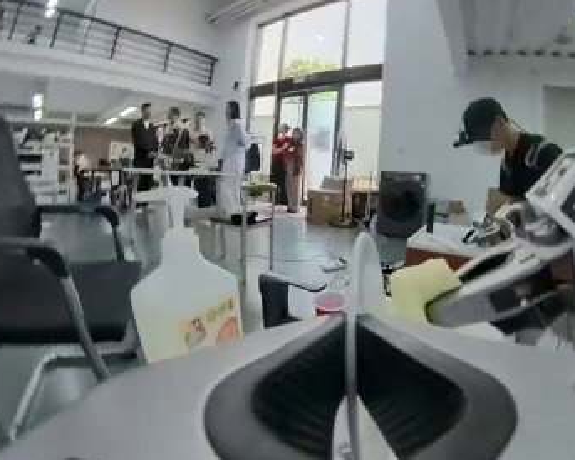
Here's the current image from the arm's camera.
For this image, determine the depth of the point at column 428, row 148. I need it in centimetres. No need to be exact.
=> 317 cm
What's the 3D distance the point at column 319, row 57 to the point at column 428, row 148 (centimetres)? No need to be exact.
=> 300 cm
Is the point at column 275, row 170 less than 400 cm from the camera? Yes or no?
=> no
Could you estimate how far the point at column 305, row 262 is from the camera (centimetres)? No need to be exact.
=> 229 cm
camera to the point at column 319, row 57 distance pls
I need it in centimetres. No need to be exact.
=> 438 cm
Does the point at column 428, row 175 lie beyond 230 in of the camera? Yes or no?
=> no
